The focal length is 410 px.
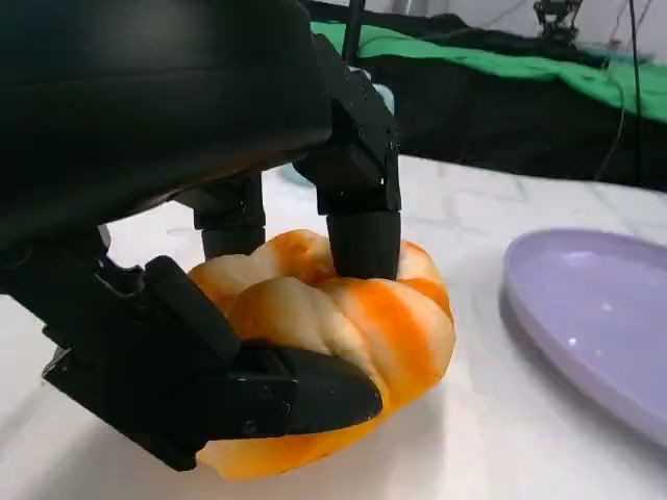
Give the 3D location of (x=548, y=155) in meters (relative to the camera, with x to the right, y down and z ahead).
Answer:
(0.329, -0.151, 0.639)

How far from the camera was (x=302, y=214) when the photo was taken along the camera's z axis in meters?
0.330

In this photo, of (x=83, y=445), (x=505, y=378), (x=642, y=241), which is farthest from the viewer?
(x=642, y=241)

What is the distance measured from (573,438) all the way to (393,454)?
8.3 centimetres

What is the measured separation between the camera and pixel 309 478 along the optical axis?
0.148 m

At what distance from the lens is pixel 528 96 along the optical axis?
623 mm

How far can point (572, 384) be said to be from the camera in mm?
204

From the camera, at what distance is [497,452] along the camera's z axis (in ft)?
0.547

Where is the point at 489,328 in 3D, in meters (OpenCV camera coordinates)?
(0.086, 0.045, 0.236)

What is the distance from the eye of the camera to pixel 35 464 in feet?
0.459

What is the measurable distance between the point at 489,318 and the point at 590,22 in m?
1.902

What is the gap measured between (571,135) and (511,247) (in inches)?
18.77

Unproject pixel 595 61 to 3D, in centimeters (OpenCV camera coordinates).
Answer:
(56.2, -41.8, 88.8)

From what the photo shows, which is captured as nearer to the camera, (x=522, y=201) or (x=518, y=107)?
(x=522, y=201)

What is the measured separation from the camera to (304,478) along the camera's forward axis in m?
0.148

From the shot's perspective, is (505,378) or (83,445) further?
(505,378)

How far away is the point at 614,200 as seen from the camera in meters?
0.459

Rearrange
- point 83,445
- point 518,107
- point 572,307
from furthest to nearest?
point 518,107
point 572,307
point 83,445

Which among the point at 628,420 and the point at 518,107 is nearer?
the point at 628,420

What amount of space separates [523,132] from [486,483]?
1.952 feet

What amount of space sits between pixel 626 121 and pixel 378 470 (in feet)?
2.308

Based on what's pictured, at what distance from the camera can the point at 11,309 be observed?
0.200 metres

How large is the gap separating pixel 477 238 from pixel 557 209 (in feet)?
0.430
